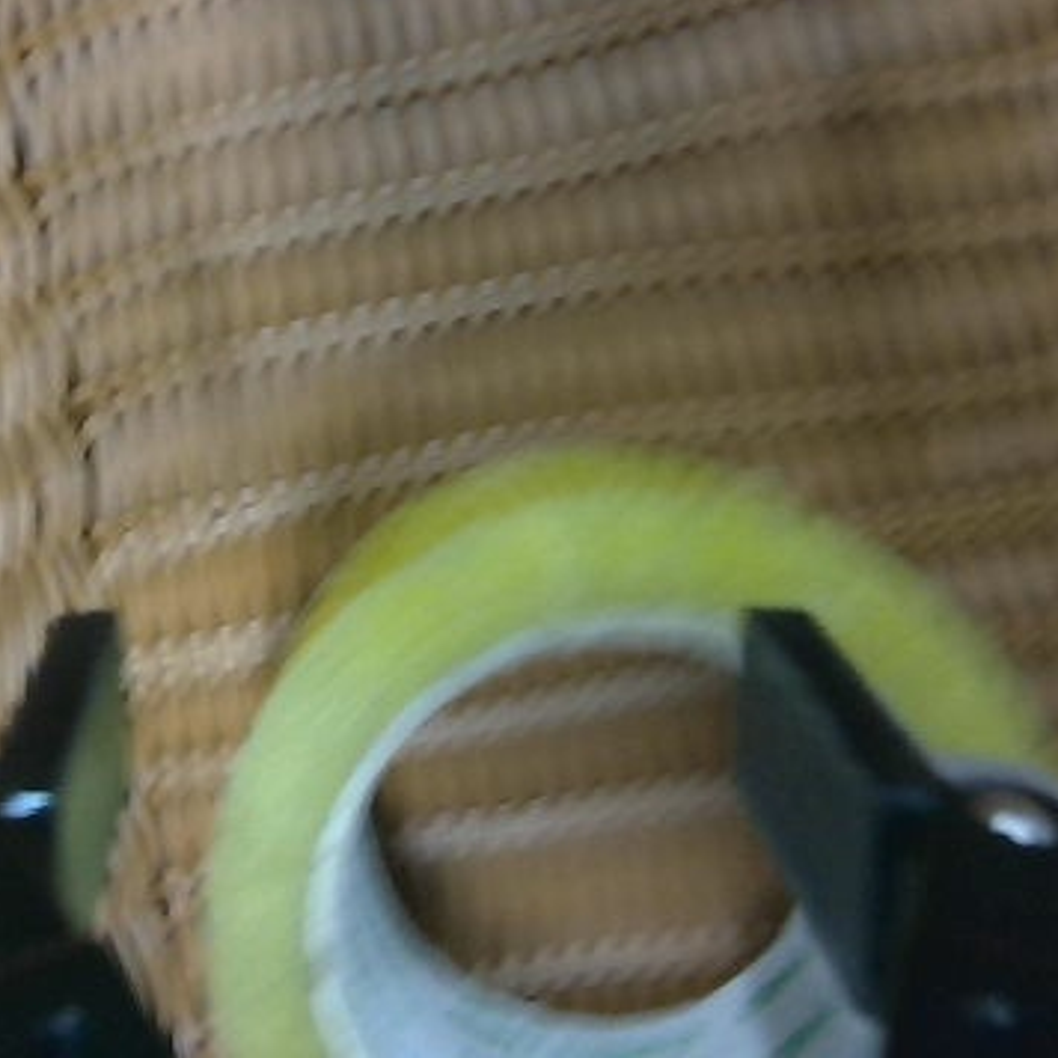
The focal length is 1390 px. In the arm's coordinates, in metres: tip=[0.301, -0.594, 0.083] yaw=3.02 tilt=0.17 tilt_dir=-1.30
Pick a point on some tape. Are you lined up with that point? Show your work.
Tape: pixel (548, 554)
Going straight down, the gripper lands at: (434, 662)
Error right in the image ~ 0.014 m
Error up in the image ~ 0.013 m
Image right, in the arm's axes = (cos(yaw), sin(yaw)) = (cos(3.02), sin(3.02)) = (-0.993, 0.121)
Image up, in the arm's axes = (-sin(yaw), cos(yaw)) = (-0.121, -0.993)
Move = error right * image right + error up * image up = 0.014 * (-0.993, 0.121) + 0.013 * (-0.121, -0.993) = (-0.015, -0.011) m
Goal = tip + move = (0.301, -0.594) + (-0.015, -0.011) = (0.286, -0.605) m
Length of the move = sqrt((-0.015)**2 + (-0.011)**2) = 0.019 m
Lined up (within 0.02 m)? 0.019 < 0.02, so yes
